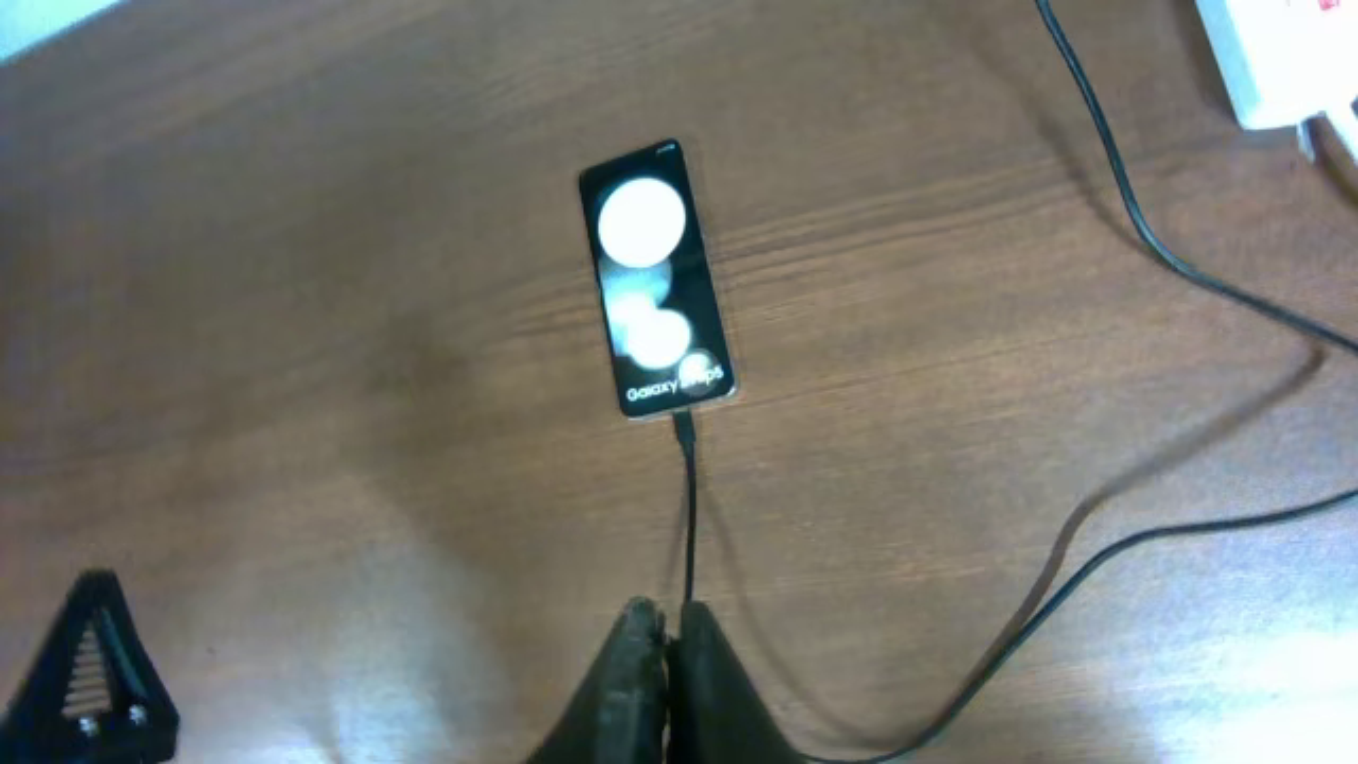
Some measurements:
> How long is the phone @ [652, 274] at its longest point?
(A) 16.7 cm
(B) 8.4 cm
A
> Can I get the width of the phone @ [652, 274]?
(A) 13.8 cm
(B) 3.5 cm
(C) 27.6 cm
(D) 6.9 cm
D
